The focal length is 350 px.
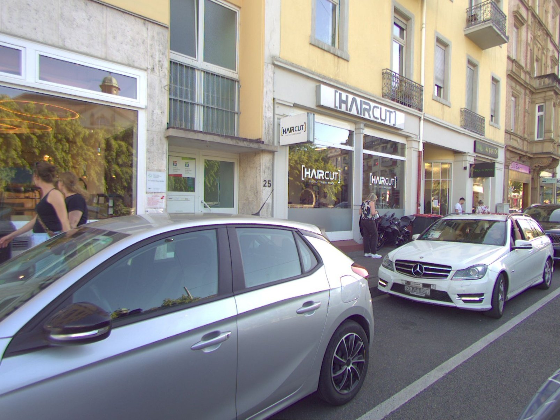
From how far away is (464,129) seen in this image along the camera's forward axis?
14.4 metres

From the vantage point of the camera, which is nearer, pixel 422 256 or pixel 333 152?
pixel 422 256

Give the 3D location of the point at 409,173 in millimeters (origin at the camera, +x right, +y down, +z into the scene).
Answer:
(4518, -1215, 12101)

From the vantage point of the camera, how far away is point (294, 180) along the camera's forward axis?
50.5 ft

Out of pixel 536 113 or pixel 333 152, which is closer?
pixel 333 152

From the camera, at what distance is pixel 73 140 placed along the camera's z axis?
32.6 ft

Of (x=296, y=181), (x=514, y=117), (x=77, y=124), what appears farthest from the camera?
(x=514, y=117)

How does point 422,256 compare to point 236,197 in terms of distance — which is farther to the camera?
point 236,197

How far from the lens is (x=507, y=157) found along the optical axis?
18.1 metres

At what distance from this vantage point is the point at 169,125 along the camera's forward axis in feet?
20.8

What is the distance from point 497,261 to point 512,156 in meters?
16.5

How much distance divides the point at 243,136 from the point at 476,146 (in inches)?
504

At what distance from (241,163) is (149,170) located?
8.62 ft

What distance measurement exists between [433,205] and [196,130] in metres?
12.4

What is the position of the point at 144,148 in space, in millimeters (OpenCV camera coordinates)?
(-2377, -1025, 6053)

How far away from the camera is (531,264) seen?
569cm

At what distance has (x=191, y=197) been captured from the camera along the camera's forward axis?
7.54 meters

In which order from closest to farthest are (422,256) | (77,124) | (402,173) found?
(422,256) → (77,124) → (402,173)

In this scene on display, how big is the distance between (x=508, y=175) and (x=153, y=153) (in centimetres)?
1874

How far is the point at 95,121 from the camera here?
29.4 feet

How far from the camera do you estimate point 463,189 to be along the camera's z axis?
1524 centimetres

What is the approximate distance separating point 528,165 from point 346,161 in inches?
652

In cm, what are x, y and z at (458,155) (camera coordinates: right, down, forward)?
(789, -232, 1538)
